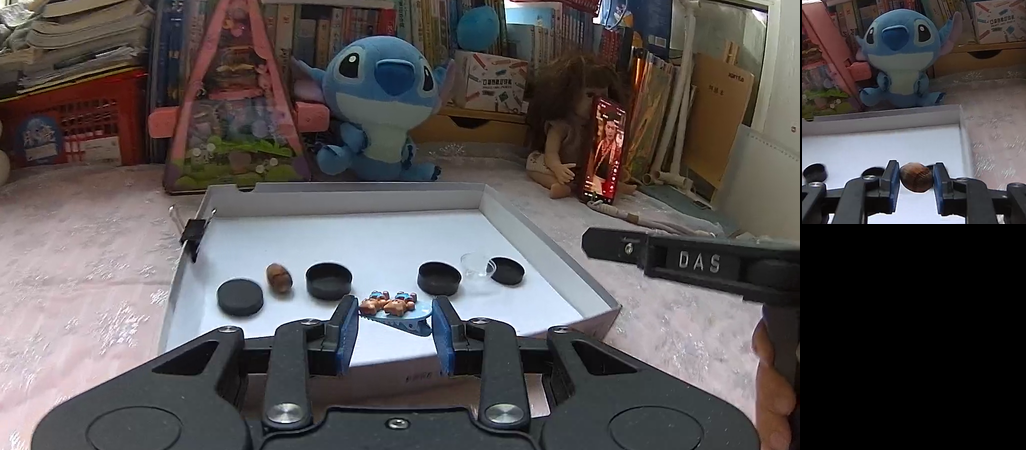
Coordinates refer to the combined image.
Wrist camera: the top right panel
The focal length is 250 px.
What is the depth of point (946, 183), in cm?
9.9
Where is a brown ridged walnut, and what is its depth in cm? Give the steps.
Pixel: (916, 177)
Opposite edges: (915, 192), (917, 162)
Apparent size = √((917 - 915)² + (192 - 162)²) = 30 px
Physical size ≈ 1.6 cm
Distance from the camera = focal length × physical size / apparent size = 250 × 1.6 / 30 = 13.3 cm
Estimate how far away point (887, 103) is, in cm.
48.8
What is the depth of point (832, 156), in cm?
34.9
